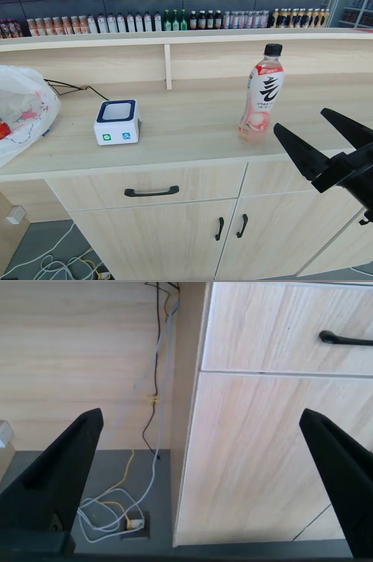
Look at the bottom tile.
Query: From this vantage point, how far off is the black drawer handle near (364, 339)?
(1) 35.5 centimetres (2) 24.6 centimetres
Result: 1
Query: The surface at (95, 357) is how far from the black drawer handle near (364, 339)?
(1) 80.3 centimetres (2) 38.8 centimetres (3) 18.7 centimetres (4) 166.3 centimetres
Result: 1
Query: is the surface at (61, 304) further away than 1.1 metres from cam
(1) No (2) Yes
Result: 1
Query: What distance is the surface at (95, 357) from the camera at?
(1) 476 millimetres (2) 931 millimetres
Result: 2
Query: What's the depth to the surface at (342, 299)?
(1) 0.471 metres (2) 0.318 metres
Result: 2
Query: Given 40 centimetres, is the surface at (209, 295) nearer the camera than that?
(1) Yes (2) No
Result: 1
